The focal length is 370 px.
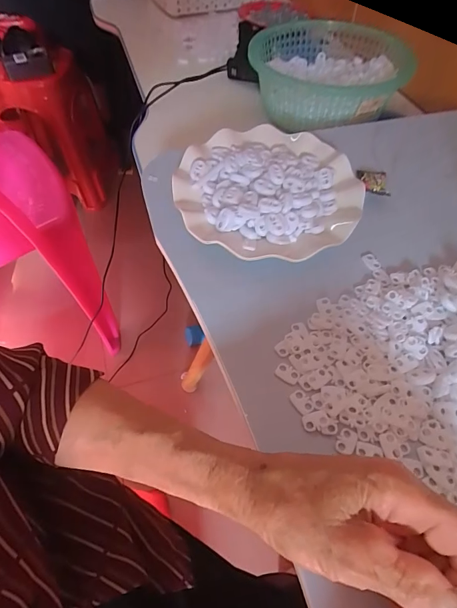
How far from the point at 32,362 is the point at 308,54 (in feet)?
2.092

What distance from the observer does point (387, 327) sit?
0.977ft

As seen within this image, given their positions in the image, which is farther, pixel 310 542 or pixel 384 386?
pixel 384 386

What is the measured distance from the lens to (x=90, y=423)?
24.5 cm

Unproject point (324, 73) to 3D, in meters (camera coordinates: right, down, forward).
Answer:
(0.151, -0.362, 0.593)

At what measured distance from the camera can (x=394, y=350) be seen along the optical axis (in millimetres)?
288

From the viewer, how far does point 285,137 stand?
0.404 m

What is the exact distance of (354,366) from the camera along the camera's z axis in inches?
11.15

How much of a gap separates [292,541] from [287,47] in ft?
2.202

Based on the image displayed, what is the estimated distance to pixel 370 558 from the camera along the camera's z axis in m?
0.160

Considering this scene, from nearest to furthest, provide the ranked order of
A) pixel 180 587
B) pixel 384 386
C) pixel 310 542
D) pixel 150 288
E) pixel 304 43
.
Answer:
1. pixel 310 542
2. pixel 384 386
3. pixel 180 587
4. pixel 304 43
5. pixel 150 288

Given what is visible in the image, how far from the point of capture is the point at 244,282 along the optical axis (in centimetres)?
46.3

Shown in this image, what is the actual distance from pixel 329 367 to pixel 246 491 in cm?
12.7

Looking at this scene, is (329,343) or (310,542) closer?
(310,542)

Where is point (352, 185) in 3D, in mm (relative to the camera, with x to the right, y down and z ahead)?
(120, -116, 366)

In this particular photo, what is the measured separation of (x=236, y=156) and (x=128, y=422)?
27.1 centimetres

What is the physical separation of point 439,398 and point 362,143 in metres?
0.313

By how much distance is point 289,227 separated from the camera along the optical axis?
336mm

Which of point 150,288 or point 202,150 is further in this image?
point 150,288

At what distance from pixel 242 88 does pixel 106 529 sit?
0.662 meters

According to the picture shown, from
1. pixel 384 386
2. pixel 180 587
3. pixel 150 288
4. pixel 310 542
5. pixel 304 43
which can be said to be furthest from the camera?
pixel 150 288

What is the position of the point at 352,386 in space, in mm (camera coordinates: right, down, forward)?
(91, 61, 273)

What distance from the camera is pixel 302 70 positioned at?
0.627 meters
